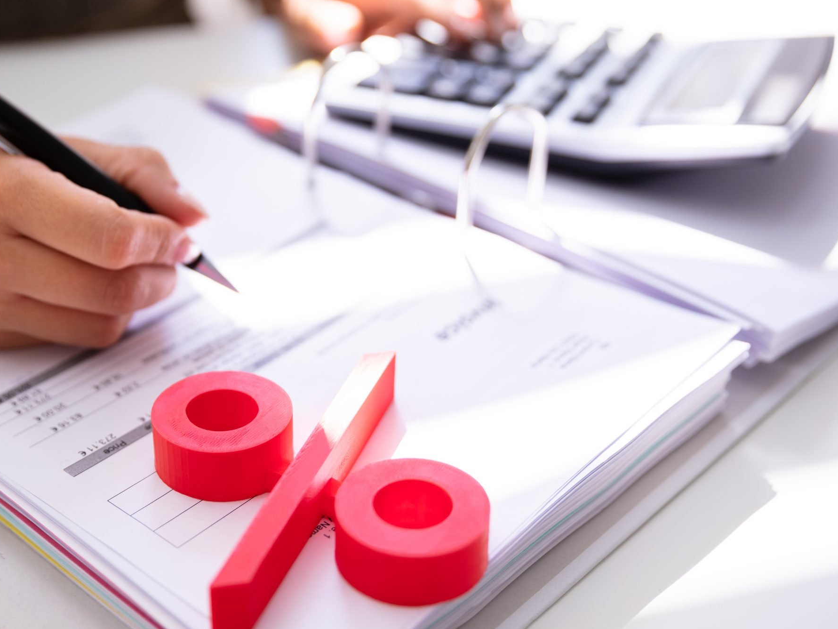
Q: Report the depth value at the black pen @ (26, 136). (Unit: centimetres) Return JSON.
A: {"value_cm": 31.8}
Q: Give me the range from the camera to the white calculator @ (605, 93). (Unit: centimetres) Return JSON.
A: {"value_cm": 42.5}
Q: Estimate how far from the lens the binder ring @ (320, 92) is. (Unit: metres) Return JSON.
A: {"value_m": 0.410}
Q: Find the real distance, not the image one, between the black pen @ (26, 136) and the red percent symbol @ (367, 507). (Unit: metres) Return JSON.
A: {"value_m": 0.148}
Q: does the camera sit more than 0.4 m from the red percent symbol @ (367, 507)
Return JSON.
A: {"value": false}
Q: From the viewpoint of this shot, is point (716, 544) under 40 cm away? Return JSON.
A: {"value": true}
